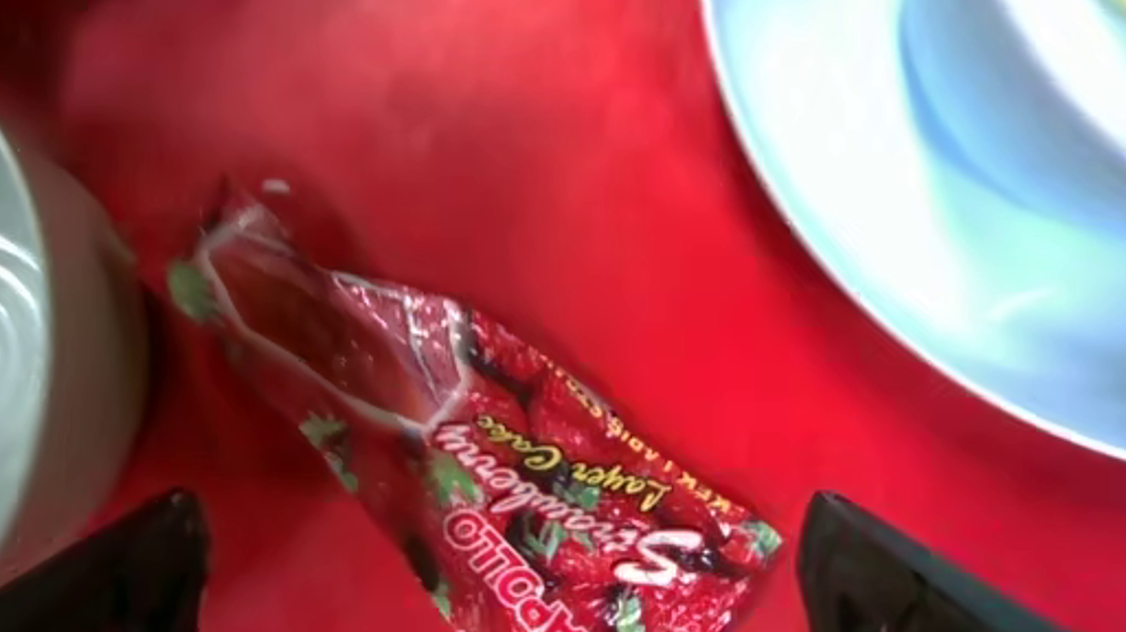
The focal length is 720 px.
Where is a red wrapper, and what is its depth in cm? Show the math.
Pixel: (584, 558)
Edge pixels: (386, 530), (526, 344)
Span in pixels = √((526 - 386)² + (530 - 344)²) = 233 px
True span ≈ 4.7 cm
Distance from the camera = focal length · true span / span in pixels = 720 · 4.7 / 233 = 14.5 cm
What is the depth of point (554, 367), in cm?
14.5
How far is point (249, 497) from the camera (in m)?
0.152
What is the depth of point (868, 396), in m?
0.142
